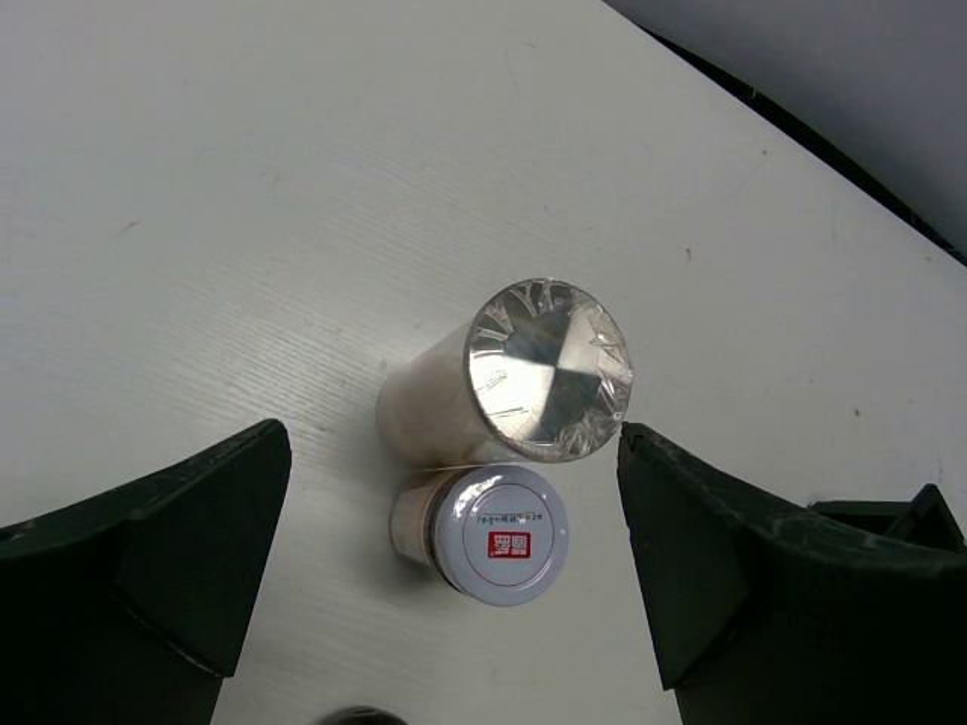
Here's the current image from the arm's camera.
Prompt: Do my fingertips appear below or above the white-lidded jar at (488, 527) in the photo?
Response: The fingertips appear above the white-lidded jar at (488, 527) in the photo.

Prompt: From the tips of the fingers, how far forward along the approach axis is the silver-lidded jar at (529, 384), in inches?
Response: 1.9 in from the fingertips.

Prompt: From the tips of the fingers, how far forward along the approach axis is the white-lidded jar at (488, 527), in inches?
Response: 1.1 in from the fingertips.

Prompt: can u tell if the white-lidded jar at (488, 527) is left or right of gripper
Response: Right.

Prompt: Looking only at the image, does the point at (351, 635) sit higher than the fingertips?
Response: No.

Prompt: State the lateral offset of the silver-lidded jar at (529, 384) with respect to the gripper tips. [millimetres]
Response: That's 26 mm to the right.

